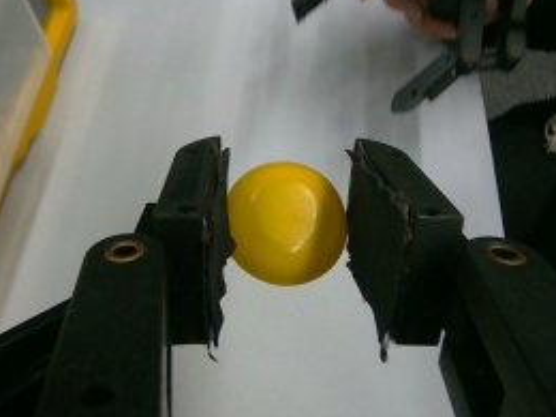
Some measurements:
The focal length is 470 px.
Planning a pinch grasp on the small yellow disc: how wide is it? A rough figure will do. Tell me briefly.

The small yellow disc is roughly 1 inch across.

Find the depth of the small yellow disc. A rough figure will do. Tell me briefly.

Along the camera's viewing axis, the small yellow disc is 4 inches out.

